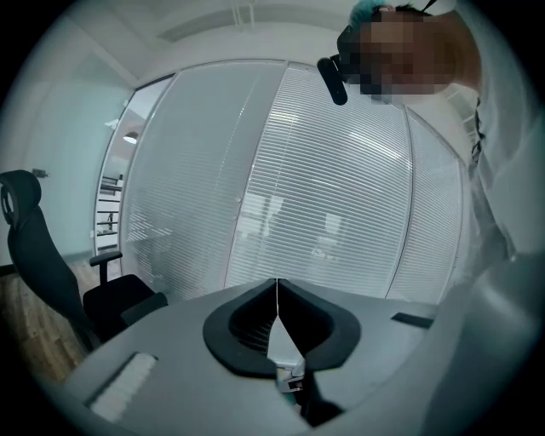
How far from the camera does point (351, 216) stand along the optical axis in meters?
0.642

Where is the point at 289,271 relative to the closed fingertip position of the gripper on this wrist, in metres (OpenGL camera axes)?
(0.076, -0.239, -0.546)

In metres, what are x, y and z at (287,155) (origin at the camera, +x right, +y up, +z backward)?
(0.071, 0.336, -0.655)

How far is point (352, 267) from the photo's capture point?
0.643 m

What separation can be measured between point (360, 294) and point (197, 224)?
108.0 centimetres

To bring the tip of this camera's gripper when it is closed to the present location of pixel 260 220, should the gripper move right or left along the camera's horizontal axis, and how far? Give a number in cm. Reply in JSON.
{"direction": "left", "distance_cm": 8.1}

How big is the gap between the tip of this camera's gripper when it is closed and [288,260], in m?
0.577

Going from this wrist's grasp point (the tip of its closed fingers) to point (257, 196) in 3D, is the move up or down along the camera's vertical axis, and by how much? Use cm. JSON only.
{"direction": "up", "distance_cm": 16.2}

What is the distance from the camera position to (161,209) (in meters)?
0.677

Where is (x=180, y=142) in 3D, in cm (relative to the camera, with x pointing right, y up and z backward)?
(-62.9, 49.8, -67.1)

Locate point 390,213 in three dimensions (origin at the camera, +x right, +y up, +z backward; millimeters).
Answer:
(716, 23, -632)

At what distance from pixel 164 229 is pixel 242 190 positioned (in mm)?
583

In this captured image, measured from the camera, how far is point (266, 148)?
65.9cm

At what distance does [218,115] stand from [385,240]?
4.326 feet

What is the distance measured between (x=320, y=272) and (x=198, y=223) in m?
0.740

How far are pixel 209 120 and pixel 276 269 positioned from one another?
101.4 cm

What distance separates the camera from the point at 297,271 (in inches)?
25.75

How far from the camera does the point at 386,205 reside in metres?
0.633

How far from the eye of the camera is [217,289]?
67.2 cm

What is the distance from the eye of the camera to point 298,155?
0.653m

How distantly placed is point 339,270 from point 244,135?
943mm

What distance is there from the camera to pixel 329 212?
647mm
